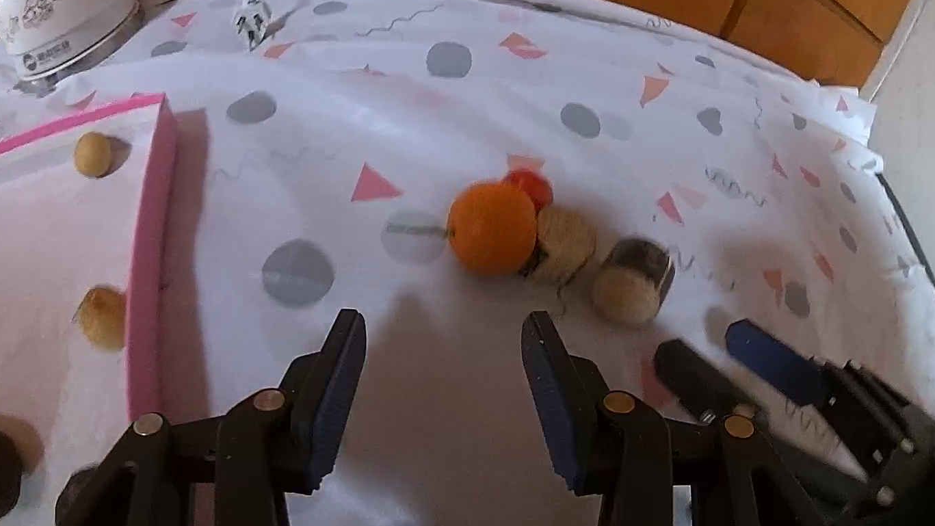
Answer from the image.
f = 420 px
<question>would the orange at column 492, row 217 be more than 0.078 meters across
Return a boolean.</question>
<answer>false</answer>
<question>Which is more close to camera, the patterned cloth at column 397, row 85 or the orange at column 492, row 217?</question>
<answer>orange</answer>
<question>please estimate depth for the red tomato at column 542, row 190
I need it in m. Digits only.</question>
<answer>0.202</answer>
